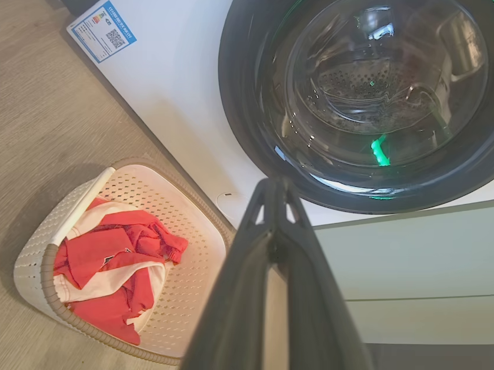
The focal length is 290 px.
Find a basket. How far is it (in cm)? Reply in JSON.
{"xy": [133, 182], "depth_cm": 47.0}
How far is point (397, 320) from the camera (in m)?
1.038
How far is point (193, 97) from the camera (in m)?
0.518
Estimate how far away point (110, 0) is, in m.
0.434
